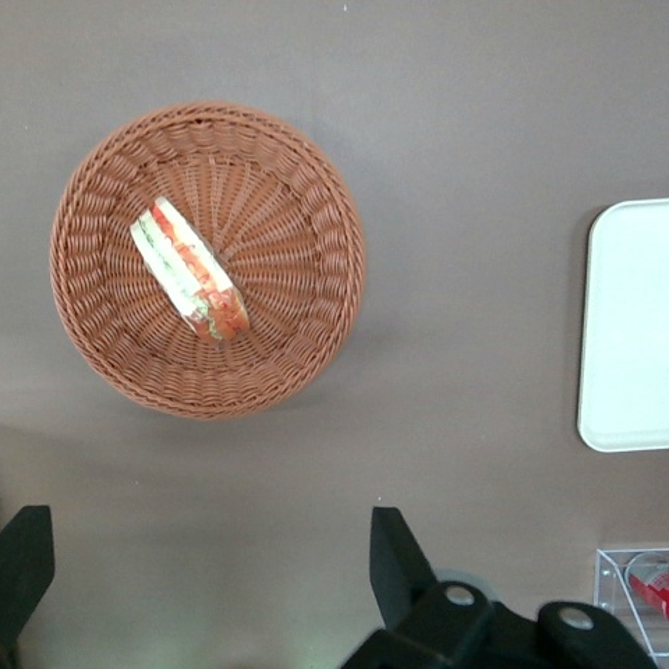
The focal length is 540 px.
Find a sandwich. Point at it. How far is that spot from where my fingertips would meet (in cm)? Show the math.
Where the fingertips would meet: pixel (216, 514), depth: about 16.3 cm
Sandwich: pixel (187, 268), depth: about 46.0 cm
Ahead = object depth - fingertip depth = 46.0 - 16.3 = 29.7 cm
Right of the fingertips: about -4.6 cm
Down from the fingertips: about -11.5 cm
Distance = sqrt(ahead^2 + right^2 + down^2) = sqrt(29.7^2 + (-4.6)^2 + (-11.5)^2) = 32.2 cm
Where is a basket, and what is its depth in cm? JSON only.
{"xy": [280, 236], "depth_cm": 53.7}
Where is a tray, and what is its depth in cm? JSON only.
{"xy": [643, 321], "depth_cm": 56.2}
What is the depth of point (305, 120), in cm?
52.7
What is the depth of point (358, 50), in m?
0.51
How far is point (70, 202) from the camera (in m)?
0.49
